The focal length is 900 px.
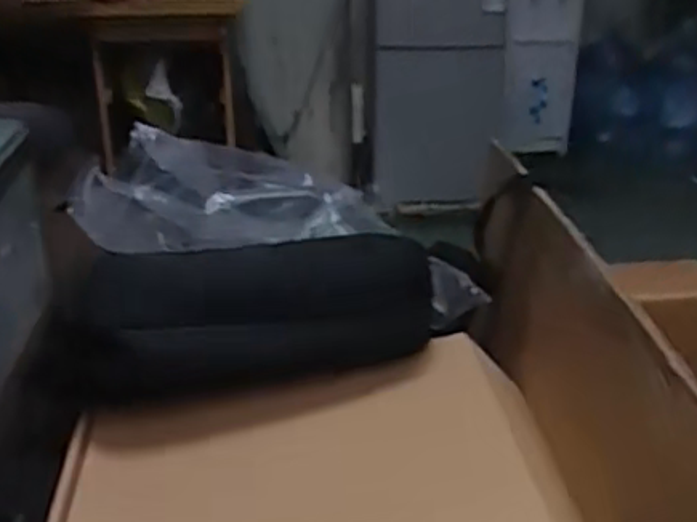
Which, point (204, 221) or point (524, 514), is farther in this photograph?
point (204, 221)

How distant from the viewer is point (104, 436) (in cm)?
67.5

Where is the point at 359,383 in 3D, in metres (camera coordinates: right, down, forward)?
(0.009, 0.099, 0.724)

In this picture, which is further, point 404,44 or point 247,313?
point 404,44

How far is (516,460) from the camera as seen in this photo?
0.759 m

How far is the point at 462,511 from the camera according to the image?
2.525 feet

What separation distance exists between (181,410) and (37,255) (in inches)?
9.01

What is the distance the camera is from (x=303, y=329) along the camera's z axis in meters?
0.686

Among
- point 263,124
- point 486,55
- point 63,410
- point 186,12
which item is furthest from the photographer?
point 486,55

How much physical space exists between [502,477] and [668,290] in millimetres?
433

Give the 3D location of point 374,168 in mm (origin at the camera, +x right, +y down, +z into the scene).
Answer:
(78, -279, 2717)

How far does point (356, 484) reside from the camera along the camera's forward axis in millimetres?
744

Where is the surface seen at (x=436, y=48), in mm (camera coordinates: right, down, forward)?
(251, -604, 2543)

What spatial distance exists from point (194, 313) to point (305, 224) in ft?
0.656

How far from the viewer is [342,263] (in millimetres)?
738

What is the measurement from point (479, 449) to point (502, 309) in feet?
0.547

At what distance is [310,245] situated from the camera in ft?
2.474

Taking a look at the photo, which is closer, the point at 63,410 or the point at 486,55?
the point at 63,410

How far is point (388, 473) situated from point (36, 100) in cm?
125.1

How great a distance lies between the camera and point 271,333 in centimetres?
68.0

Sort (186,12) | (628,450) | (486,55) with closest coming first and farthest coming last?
(628,450)
(186,12)
(486,55)

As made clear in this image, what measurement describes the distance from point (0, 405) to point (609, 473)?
0.690 meters

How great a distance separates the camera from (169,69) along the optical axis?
6.448ft
